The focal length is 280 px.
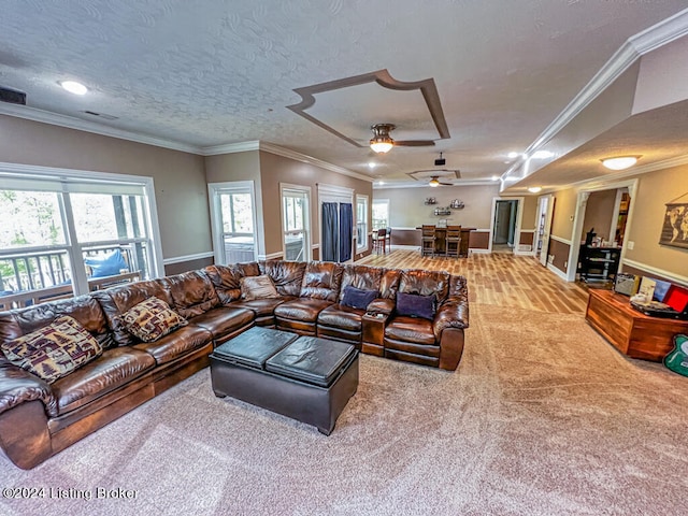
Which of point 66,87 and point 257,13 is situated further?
point 66,87

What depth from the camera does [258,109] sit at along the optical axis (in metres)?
2.93

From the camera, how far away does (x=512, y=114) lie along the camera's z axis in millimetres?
3027

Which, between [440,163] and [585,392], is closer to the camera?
[585,392]

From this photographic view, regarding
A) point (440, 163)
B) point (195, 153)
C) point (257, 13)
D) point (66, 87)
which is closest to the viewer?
point (257, 13)

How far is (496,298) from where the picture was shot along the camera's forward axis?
519 cm

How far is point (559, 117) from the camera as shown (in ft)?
10.1

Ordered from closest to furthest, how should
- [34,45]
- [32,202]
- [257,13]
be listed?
[257,13], [34,45], [32,202]

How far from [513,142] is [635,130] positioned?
2.35 meters

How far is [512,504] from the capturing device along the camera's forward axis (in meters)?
1.55

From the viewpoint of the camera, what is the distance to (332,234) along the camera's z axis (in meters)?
6.68

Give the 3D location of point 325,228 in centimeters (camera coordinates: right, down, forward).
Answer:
(-43, -68, 638)

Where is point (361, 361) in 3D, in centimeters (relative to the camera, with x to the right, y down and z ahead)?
(19, 113, 304)

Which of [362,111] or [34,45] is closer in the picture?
[34,45]

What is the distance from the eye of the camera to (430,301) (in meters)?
3.23

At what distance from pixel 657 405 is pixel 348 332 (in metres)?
2.72

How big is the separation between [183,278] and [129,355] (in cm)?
123

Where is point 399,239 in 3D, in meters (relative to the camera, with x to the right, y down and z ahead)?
(2.27, -0.77, 11.46)

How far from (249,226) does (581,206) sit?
6914 millimetres

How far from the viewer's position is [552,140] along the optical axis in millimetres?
3549

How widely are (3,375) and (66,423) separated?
488mm

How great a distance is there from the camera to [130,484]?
5.52ft

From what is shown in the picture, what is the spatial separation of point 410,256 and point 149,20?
8.96 meters
